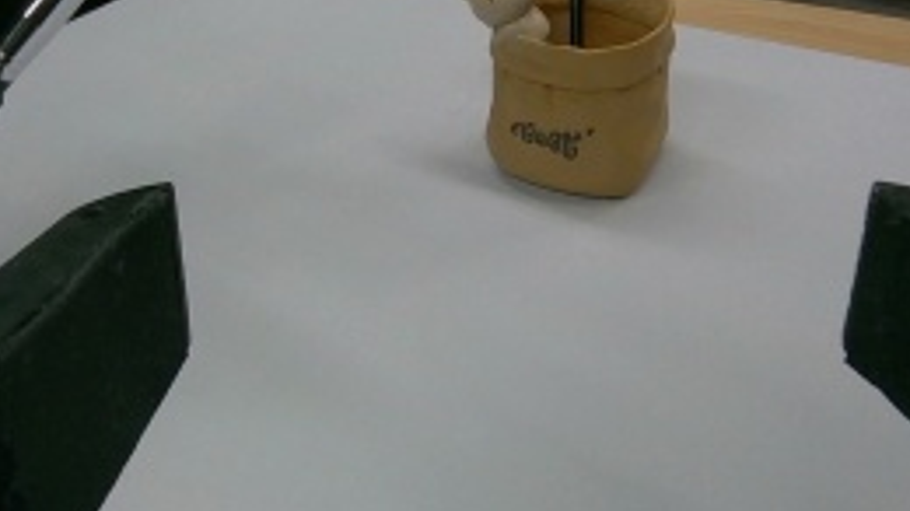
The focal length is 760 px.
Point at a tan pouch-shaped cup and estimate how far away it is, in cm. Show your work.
Position in the image: (579, 106)
Opposite edges: (495, 77), (666, 92)
Size in the image = √((666 - 495)² + (92 - 77)²) = 172 px
Actual size ≈ 7.2 cm
Depth = focal length · actual size / size in the image = 760 · 7.2 / 172 = 31.8 cm
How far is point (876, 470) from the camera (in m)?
0.226
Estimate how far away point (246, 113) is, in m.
0.449
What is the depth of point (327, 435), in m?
0.262
